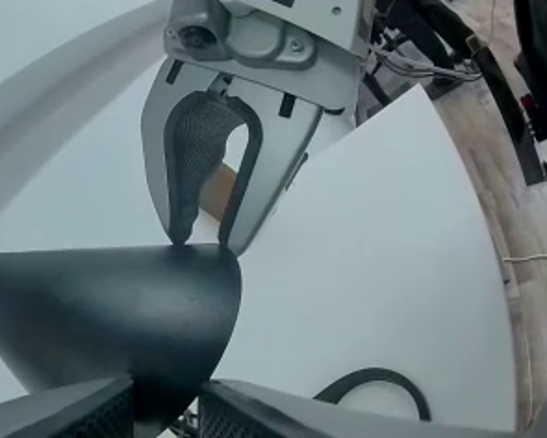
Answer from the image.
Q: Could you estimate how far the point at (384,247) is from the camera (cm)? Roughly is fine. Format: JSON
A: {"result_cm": 56}
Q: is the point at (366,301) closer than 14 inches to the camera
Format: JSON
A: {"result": false}
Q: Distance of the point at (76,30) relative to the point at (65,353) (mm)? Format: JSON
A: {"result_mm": 865}
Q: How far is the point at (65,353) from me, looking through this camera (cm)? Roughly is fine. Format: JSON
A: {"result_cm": 9}
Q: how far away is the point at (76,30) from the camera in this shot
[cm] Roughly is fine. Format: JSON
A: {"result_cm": 57}
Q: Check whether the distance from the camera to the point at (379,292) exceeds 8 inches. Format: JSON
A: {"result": true}
